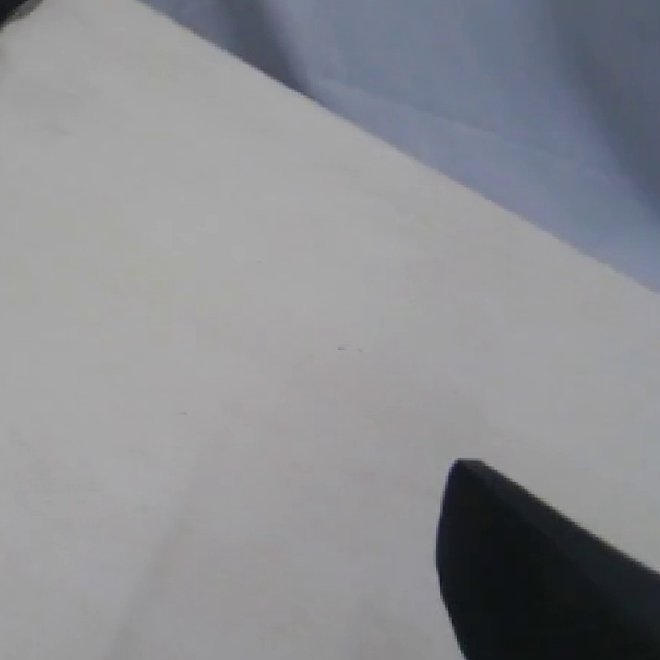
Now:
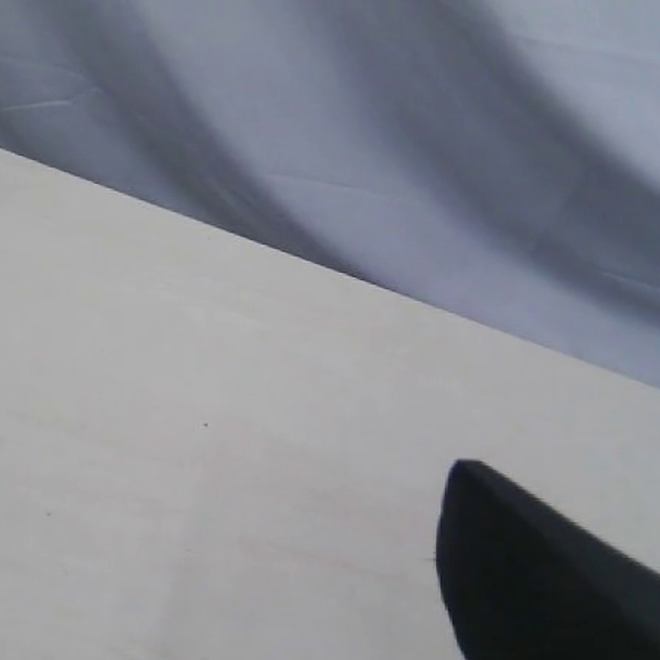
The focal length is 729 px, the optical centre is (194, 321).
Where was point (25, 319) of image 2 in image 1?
[183, 215]
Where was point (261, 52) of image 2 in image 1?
out of view
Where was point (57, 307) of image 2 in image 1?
[214, 207]
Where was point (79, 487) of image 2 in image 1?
[221, 395]
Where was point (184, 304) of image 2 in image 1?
[342, 223]
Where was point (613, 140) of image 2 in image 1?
out of view
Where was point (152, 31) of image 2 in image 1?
out of view
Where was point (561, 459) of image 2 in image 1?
out of view
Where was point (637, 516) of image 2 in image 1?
out of view
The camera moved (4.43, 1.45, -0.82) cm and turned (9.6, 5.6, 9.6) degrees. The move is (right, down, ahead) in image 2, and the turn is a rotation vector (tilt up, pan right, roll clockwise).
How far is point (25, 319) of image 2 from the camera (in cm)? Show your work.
Match in image 1: (183, 215)
Lens distortion: small
With the camera's turn undone = (183, 215) rotated by (-9.6, -5.6, -9.6) degrees = (105, 346)
Shift in x = 105 - 25 = 80 px
Pixels from centre = 105 - 194 = -89 px
Depth = (focal length * move right - pixels from centre * move ahead) / shift = (729 * 4.43 - (-89) * (-0.82)) / 80 = (3229.47 - 72.98) / 80 = 3156.49 / 80 = 39.5 cm
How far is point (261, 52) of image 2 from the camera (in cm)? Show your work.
Match in image 1: out of view, so can't triangulate
Depth by eye: about 67.3 cm
